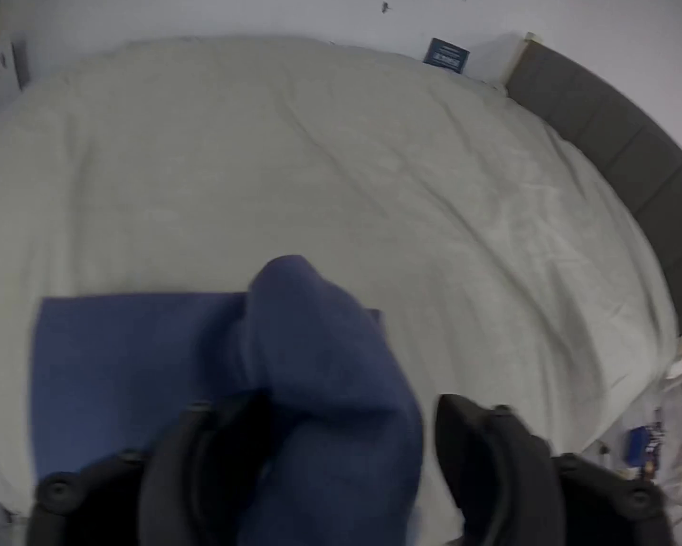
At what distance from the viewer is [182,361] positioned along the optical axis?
5.20 inches

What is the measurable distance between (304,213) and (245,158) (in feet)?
0.305

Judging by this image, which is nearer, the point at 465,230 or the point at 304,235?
the point at 304,235

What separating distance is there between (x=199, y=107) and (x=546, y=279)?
1.576ft

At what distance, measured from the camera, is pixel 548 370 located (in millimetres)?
193

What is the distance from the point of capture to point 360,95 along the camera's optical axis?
1.272 feet

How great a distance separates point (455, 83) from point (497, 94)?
0.251m

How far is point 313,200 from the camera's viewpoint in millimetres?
230

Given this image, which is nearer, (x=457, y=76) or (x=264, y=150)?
(x=264, y=150)

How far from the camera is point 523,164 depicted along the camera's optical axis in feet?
1.310

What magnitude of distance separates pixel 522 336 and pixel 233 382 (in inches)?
9.29

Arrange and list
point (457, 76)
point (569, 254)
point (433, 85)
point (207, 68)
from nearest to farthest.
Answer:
1. point (569, 254)
2. point (207, 68)
3. point (433, 85)
4. point (457, 76)

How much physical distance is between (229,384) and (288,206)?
146 millimetres

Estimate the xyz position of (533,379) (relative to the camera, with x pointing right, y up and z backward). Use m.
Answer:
(0.168, -0.094, -0.186)

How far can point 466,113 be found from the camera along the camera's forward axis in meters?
0.466

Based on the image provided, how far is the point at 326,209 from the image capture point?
8.98 inches

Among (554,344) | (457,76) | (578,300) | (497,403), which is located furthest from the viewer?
(457,76)

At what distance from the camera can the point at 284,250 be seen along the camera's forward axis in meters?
0.198

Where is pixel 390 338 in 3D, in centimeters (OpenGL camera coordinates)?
(3.4, -4.6, -18.2)

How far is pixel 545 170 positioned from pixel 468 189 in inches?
12.13

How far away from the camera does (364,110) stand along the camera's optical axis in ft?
1.157

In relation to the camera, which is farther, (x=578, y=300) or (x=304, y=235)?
(x=578, y=300)

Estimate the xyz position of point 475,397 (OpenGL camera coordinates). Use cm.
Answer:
(9.8, -9.2, -16.9)
